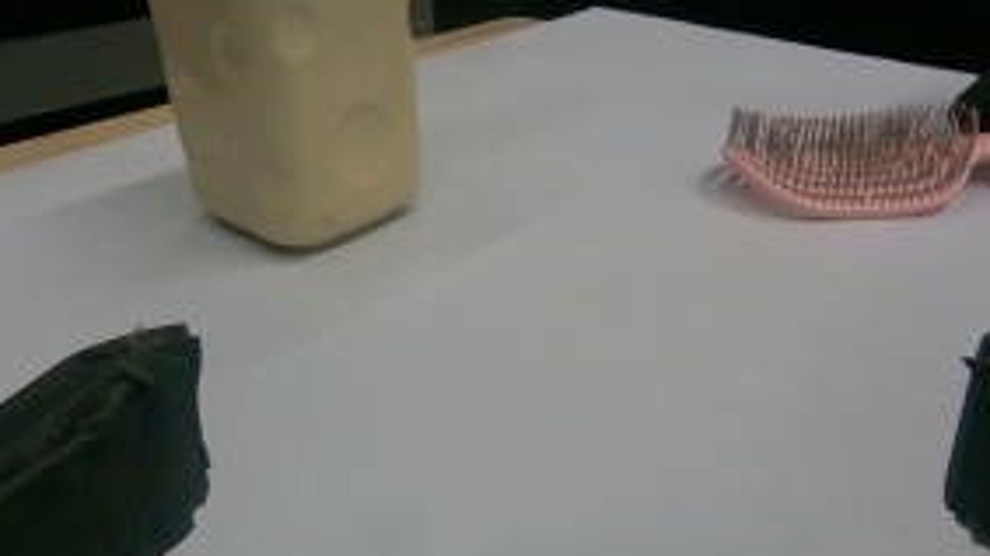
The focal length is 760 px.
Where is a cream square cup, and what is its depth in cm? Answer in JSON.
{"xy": [278, 12], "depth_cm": 25.8}
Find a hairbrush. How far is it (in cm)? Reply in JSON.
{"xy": [876, 162], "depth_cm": 36.5}
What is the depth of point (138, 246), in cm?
32.2
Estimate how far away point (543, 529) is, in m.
0.198
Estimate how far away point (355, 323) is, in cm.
27.6
